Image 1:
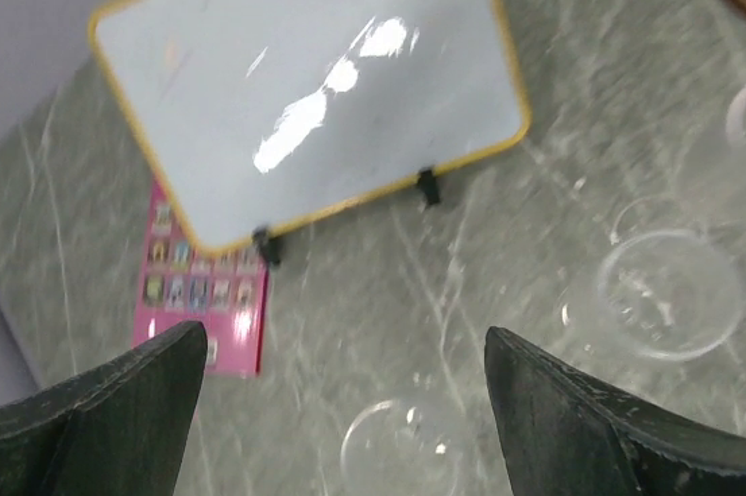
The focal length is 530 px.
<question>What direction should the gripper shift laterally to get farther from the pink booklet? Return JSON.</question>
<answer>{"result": "right"}</answer>
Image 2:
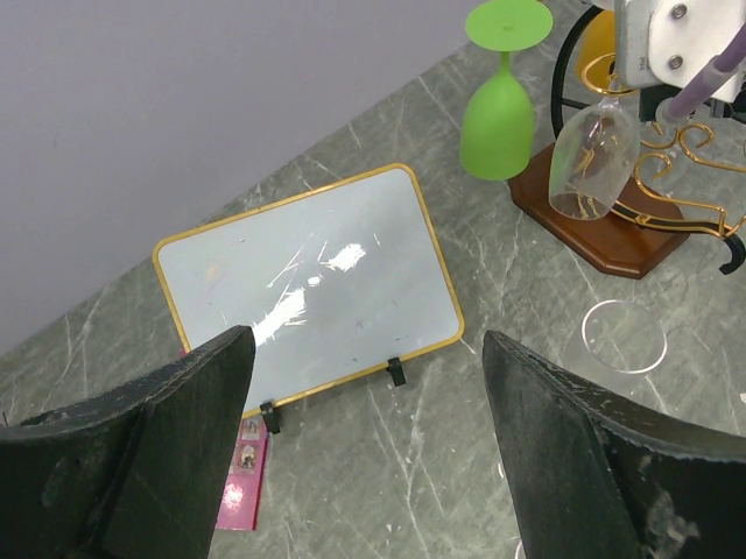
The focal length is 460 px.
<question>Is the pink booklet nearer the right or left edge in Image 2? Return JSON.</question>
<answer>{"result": "left"}</answer>
